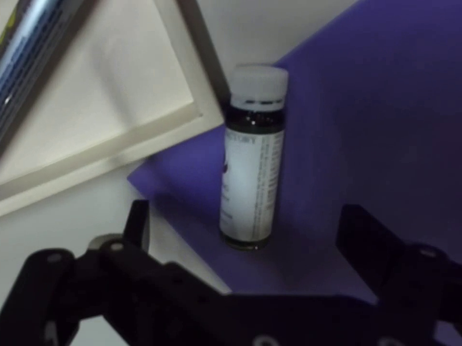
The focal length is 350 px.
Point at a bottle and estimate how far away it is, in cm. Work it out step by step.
Location: (251, 183)
Opposite edges: (224, 155), (281, 159)
Span in the image = √((281 − 224)² + (159 − 155)²) = 57 px
Real span ≈ 2.3 cm
Depth = focal length × real span / span in the image = 350 × 2.3 / 57 = 14.1 cm
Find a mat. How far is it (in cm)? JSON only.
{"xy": [352, 96], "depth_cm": 15.2}
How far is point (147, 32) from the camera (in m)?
0.146
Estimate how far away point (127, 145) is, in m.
0.148
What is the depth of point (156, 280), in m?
0.091
